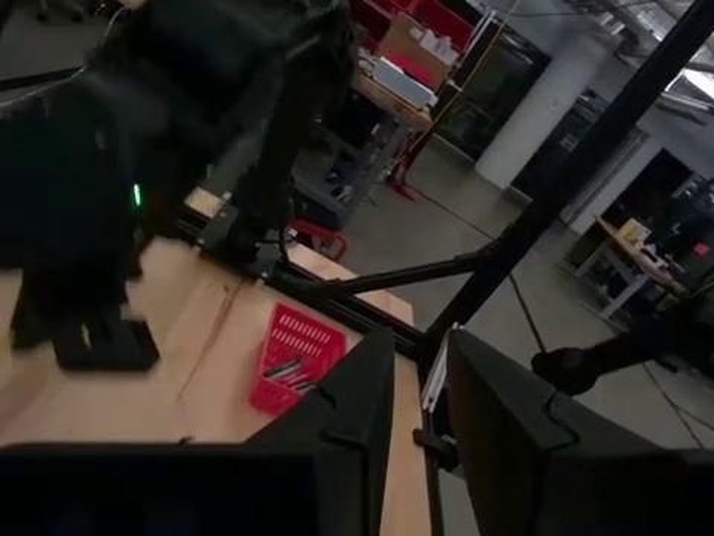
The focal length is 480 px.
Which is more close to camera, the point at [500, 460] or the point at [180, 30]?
The point at [500, 460]
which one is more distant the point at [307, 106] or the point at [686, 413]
The point at [686, 413]
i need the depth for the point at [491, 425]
Roughly 7.5 centimeters
